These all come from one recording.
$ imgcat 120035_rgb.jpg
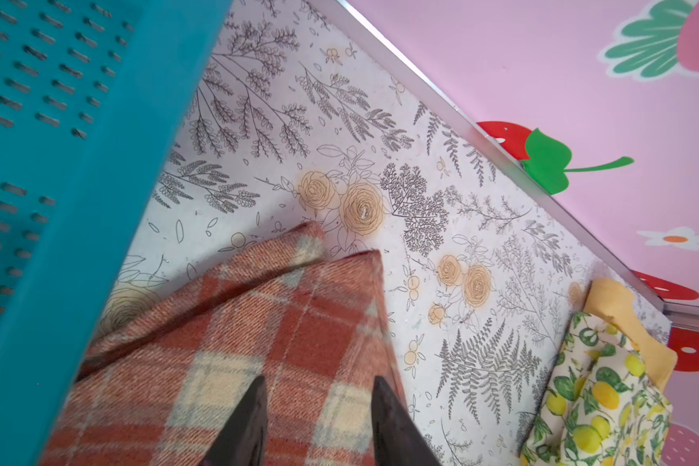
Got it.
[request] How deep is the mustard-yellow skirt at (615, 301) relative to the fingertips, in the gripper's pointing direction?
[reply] About 19.3 centimeters, forward only.
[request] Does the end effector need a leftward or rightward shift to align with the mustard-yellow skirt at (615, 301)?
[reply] I'd say right.
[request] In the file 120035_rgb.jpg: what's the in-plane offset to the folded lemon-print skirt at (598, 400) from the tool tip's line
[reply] I'd say 28.3 centimeters right and 17.2 centimeters down.
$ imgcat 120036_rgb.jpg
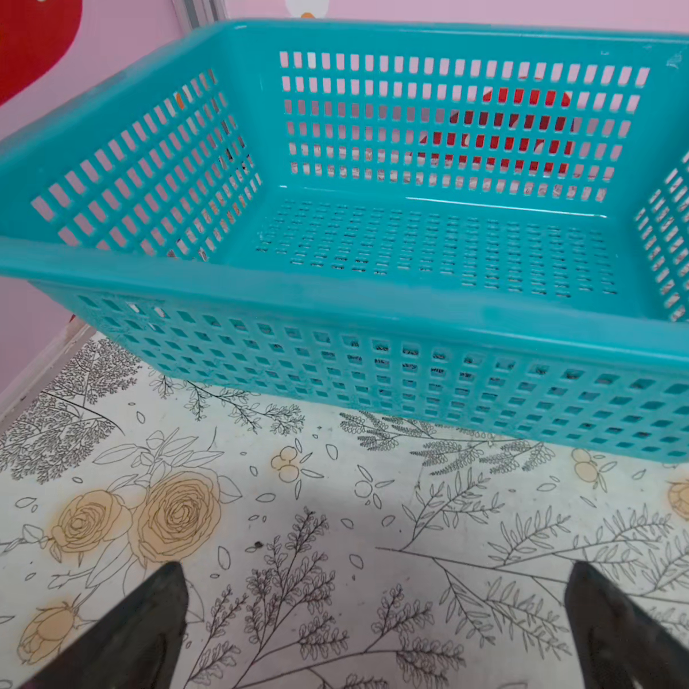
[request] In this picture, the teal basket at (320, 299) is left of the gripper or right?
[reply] Going by the photo, left.
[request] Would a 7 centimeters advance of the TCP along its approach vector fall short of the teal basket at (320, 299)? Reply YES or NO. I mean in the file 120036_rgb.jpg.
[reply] NO
